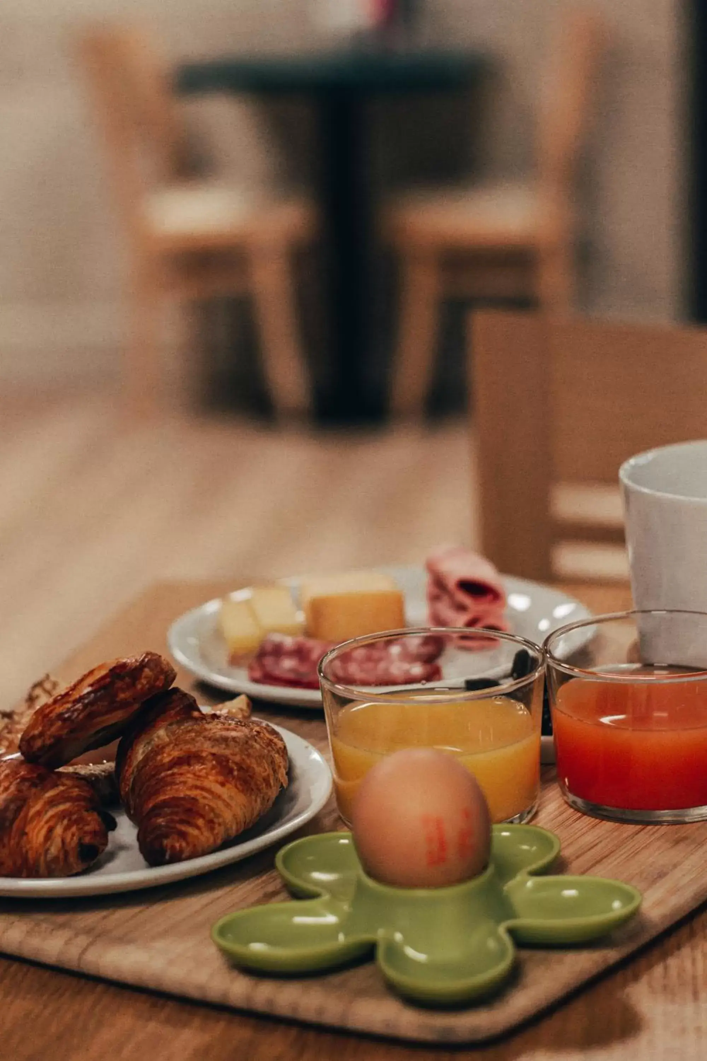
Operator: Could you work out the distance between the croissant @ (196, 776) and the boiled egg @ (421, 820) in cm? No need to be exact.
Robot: 11
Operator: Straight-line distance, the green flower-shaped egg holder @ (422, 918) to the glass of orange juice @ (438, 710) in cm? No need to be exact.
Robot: 10
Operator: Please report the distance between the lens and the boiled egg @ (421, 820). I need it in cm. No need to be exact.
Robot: 70
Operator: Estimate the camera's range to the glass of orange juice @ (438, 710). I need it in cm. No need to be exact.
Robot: 79
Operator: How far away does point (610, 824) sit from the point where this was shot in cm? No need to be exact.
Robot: 82
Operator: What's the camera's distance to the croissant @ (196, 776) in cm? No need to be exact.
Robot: 78
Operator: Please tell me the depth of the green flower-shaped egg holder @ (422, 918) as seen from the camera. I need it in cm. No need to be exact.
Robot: 71
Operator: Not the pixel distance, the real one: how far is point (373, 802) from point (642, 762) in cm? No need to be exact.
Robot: 14
